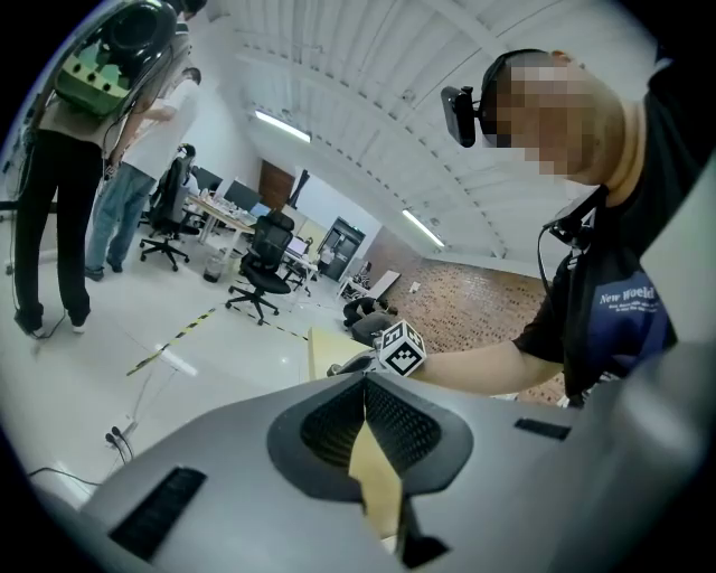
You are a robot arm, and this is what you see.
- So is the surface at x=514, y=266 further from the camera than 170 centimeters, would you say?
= Yes.
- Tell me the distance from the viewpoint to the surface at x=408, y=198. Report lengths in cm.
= 324.6
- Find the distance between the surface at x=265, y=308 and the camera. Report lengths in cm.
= 198.3
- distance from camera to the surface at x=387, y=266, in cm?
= 653.8
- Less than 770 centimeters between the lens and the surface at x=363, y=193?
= Yes.
